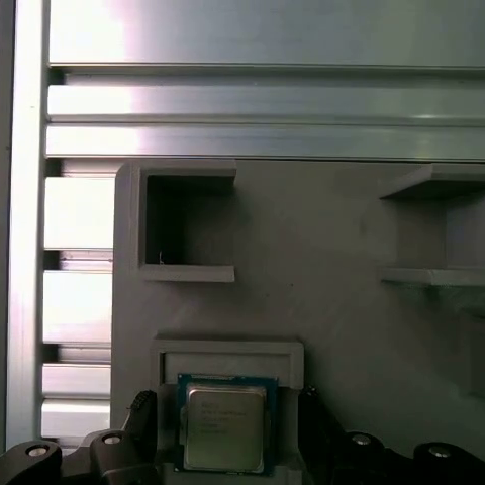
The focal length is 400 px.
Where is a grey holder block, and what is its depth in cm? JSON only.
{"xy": [462, 216], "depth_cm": 15.0}
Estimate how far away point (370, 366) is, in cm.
16.2
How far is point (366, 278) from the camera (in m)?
0.163
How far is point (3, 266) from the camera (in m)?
0.173
